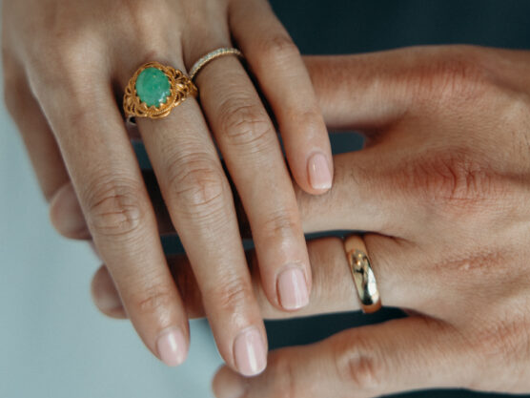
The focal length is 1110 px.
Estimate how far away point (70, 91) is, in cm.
28.1
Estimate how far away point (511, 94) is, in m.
0.299
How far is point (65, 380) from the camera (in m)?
0.343
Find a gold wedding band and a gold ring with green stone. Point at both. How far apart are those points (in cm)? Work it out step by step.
Gold wedding band: pixel (362, 274), depth: about 28.5 cm
Gold ring with green stone: pixel (155, 91), depth: about 27.3 cm
Difference in the image plane: about 6.9 cm
Depth difference = 28.5 - 27.3 = 1.2 cm
Total distance = sqrt(difference in the image plane^2 + depth difference^2) = sqrt(6.9^2 + 1.2^2) = 7.0 cm
